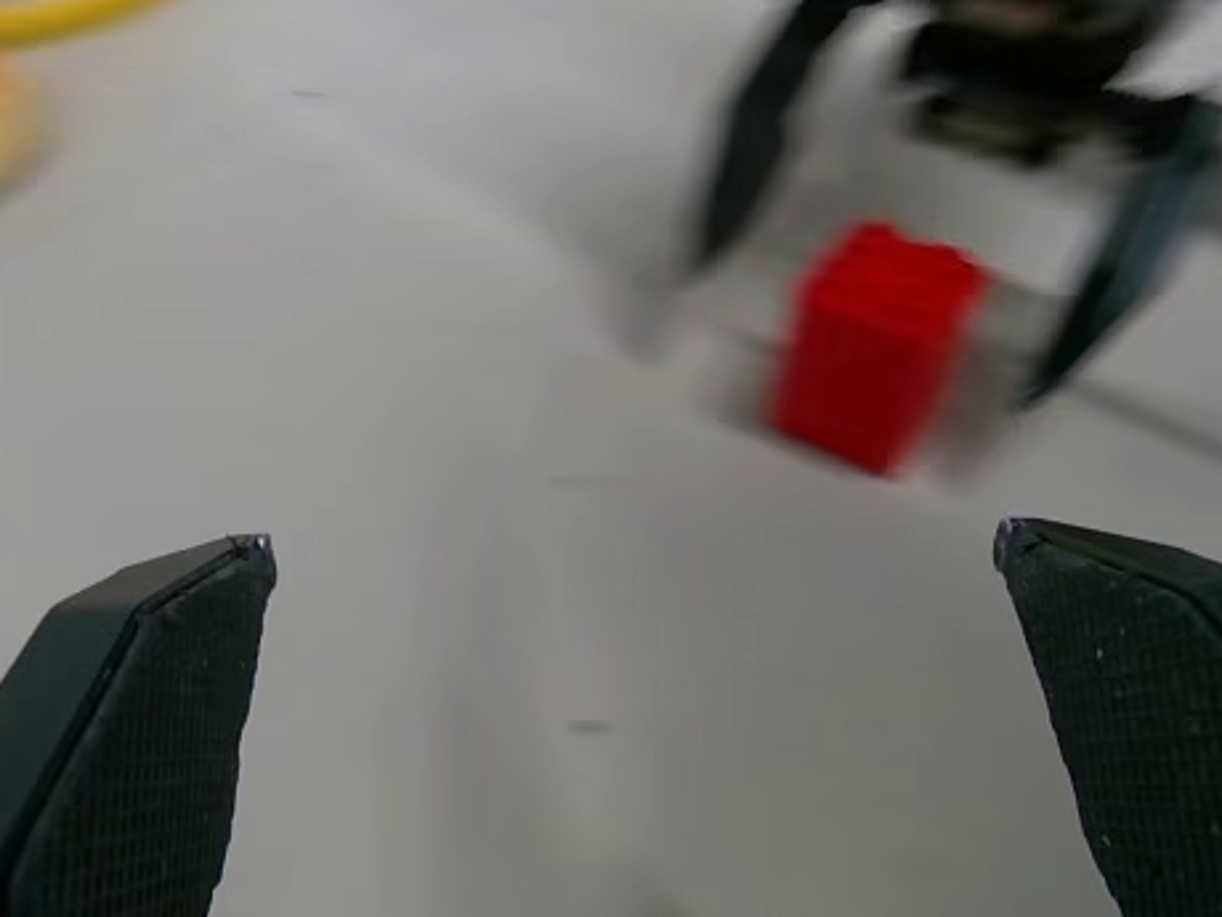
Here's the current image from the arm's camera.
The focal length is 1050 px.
1. From end to end, how long is the red cube? Report lengths in m. Tell me briefly.
Around 0.050 metres, longest side.
2. Judging by the image, how wide do you think the red cube is? Report lengths in m. Tell me briefly.
Close to 0.035 metres.
3. Compute the depth of the red cube in camera coordinates. Report lengths in m. Tell me briefly.
Estimated at 0.221 metres.
